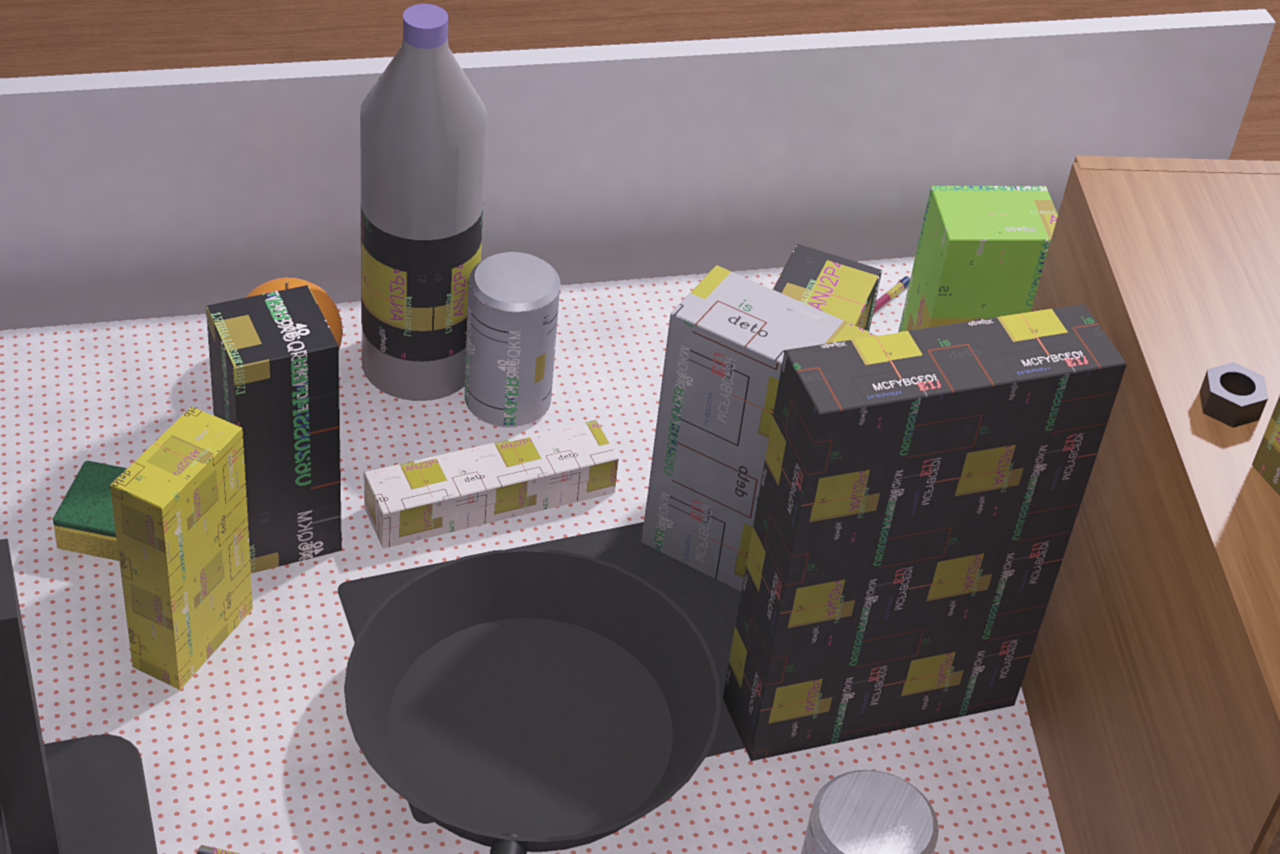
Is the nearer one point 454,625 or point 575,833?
point 575,833

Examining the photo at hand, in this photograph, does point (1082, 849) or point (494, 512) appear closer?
point (1082, 849)

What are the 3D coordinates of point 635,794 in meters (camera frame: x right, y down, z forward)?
(-0.003, 0.233, 1.332)

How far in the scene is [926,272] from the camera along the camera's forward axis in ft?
5.195

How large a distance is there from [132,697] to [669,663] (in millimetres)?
351

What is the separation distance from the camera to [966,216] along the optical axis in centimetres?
154.4

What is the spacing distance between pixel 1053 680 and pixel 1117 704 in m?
0.123

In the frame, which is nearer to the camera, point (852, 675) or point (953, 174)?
point (852, 675)

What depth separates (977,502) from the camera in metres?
1.250

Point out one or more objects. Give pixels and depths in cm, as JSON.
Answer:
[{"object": "box", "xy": [489, 483], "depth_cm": 147.7}]

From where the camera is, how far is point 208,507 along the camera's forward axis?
51.35 inches

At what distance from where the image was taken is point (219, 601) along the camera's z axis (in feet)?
4.492

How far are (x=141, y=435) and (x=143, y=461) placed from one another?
0.871ft

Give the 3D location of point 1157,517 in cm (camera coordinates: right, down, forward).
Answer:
(29.0, 5.1, 117.6)

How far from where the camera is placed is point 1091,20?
5.668 feet

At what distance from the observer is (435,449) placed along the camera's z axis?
1549 mm

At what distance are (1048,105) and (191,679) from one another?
0.861 metres

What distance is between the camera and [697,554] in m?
1.473
